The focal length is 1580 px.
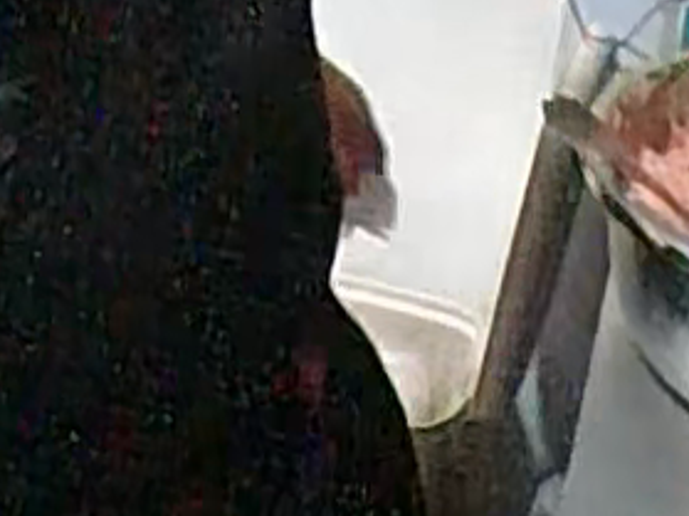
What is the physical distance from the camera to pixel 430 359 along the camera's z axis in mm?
1670

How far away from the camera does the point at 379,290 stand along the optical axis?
171.5 cm

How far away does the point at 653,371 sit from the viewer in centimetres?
85.2

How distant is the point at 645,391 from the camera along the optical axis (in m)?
0.857

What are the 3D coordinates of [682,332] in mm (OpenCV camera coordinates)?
(176, 38, 816)

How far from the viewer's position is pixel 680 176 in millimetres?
890

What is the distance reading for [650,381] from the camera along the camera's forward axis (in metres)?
0.856

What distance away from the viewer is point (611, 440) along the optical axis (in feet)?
2.837

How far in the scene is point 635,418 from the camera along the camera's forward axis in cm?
85.7

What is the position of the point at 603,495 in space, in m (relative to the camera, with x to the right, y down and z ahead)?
(0.142, 0.129, 0.863)

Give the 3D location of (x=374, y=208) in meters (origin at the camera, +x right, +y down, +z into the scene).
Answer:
(0.024, -0.040, 1.290)

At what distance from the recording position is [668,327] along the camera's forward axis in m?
0.832
